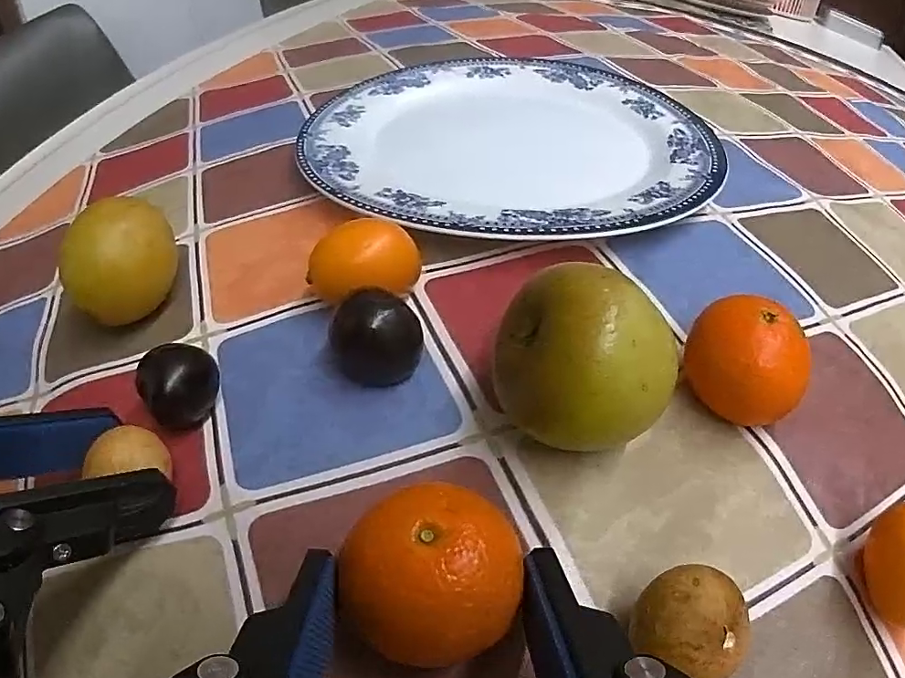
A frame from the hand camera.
Query: Taking x to grow rightward, would the offset dx = x_object - x_centre for the yellow fruit at pixel x=119, y=252 be positive or negative?
[a] positive
[b] negative
Result: [b] negative
Query: With pixel rows counted downward from the top edge, which has the smaller row number, the green pear at pixel x=585, y=355 or the yellow fruit at pixel x=119, y=252?
[a] the yellow fruit
[b] the green pear
Result: [a] the yellow fruit
Query: If the green pear at pixel x=585, y=355 and the yellow fruit at pixel x=119, y=252 swapped places, which one would move leftward in the picture, the yellow fruit at pixel x=119, y=252 or the green pear at pixel x=585, y=355?
[a] the green pear
[b] the yellow fruit
Result: [a] the green pear
